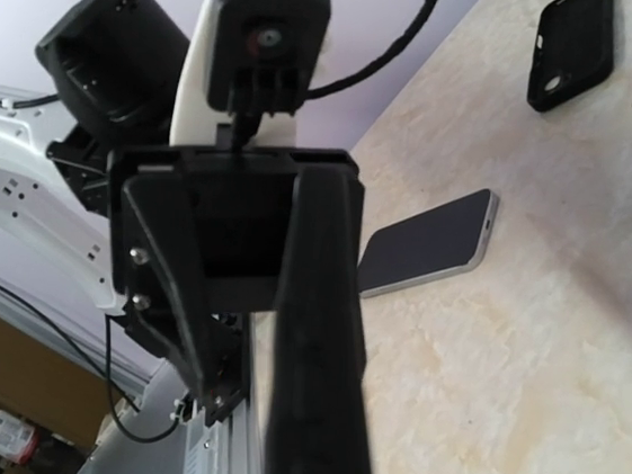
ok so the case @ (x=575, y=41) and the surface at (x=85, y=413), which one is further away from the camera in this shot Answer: the surface at (x=85, y=413)
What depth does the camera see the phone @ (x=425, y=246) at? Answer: 44.5 centimetres
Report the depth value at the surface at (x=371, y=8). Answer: 74.6 centimetres
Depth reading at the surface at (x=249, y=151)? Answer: 22.7 centimetres
